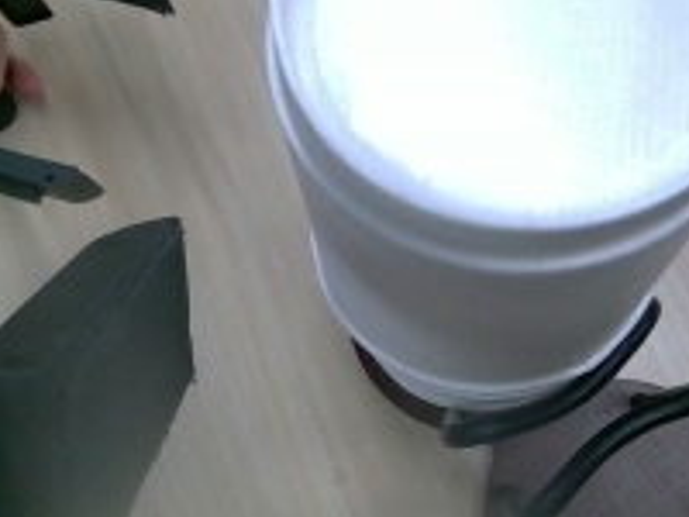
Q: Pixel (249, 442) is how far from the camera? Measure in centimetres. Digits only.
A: 32.7
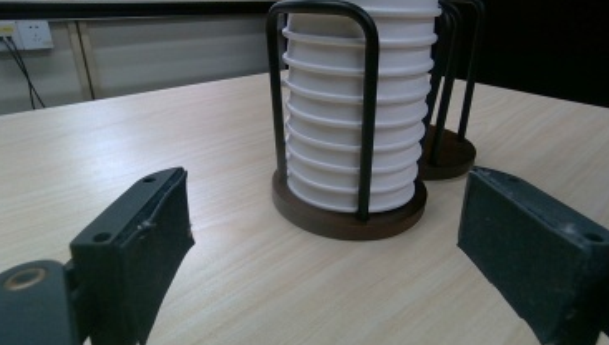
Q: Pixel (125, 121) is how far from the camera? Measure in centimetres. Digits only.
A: 38.3
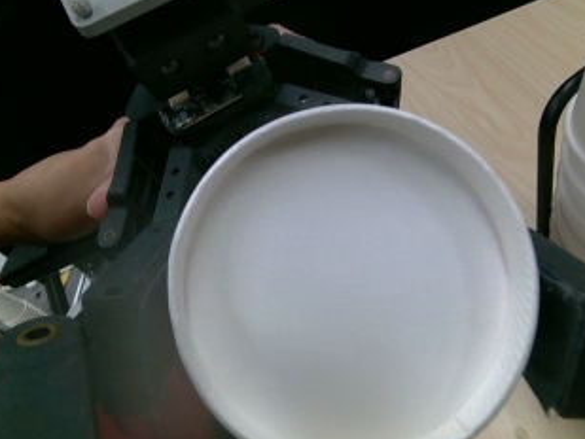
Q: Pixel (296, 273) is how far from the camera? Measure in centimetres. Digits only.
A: 7.4
